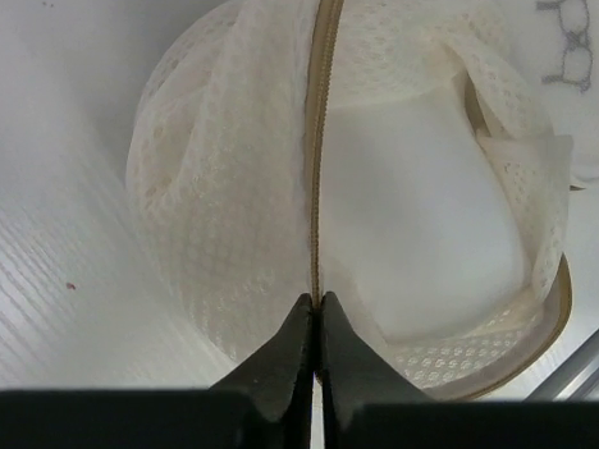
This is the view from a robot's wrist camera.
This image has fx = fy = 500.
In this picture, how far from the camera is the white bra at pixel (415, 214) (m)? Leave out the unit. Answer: 0.180
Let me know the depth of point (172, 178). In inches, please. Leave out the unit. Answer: 6.7
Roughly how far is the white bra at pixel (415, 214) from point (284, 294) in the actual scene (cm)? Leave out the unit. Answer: 5.7
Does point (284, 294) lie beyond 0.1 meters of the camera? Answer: yes
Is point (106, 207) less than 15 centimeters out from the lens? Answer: no
